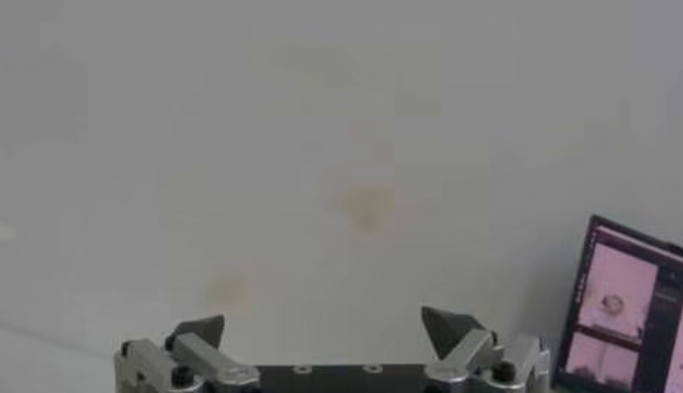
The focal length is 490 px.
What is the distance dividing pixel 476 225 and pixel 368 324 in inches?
8.84

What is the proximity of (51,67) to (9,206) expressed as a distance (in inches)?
7.90

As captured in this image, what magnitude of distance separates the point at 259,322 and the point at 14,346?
31.7cm

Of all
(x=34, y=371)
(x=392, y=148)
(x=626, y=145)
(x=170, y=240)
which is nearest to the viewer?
(x=34, y=371)

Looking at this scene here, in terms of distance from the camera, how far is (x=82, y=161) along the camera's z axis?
25.80 inches

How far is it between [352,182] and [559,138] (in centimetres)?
34.2

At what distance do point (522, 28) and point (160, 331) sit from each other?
708 millimetres

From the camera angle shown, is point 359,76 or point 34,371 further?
point 359,76

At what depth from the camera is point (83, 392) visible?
53.1 cm

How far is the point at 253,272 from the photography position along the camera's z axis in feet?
2.270

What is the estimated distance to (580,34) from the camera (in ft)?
2.631

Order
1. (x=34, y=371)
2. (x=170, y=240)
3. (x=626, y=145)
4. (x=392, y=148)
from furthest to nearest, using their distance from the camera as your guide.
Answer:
(x=626, y=145) → (x=392, y=148) → (x=170, y=240) → (x=34, y=371)

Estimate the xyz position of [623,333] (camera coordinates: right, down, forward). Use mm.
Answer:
(394, 192, 707)

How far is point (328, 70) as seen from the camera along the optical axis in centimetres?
71.6

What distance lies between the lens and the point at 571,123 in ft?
2.624

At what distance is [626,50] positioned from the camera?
2.689 ft

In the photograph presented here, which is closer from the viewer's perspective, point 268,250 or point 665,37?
point 268,250

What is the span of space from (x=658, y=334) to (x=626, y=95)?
1.225 ft

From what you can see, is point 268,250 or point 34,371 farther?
point 268,250

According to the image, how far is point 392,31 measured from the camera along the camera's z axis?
0.737 meters

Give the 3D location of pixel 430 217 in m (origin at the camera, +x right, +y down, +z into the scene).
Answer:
(0.133, 0.033, 0.750)

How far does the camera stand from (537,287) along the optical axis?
0.788m

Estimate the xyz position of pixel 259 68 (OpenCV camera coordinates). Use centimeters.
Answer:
(-11.9, -18.3, 69.6)
